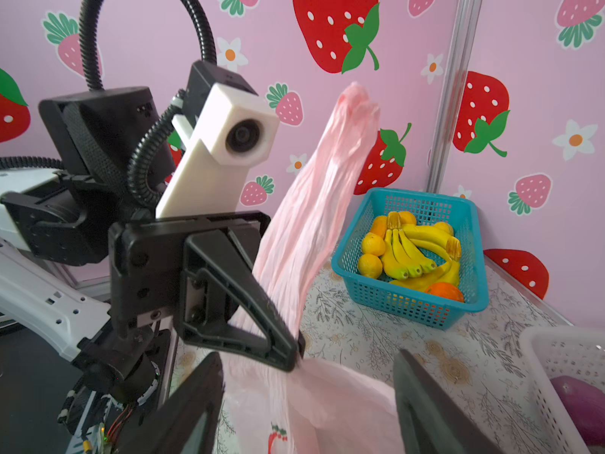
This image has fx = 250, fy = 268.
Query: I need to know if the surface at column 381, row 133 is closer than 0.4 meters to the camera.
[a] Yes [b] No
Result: b
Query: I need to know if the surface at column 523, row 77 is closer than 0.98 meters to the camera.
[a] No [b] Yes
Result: b
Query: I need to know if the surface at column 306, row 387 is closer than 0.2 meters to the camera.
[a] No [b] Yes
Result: b
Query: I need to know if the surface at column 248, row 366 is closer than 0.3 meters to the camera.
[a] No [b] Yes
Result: b
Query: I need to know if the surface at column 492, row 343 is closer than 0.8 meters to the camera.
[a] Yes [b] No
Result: a
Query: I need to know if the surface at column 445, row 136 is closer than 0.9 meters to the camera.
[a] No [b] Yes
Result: b
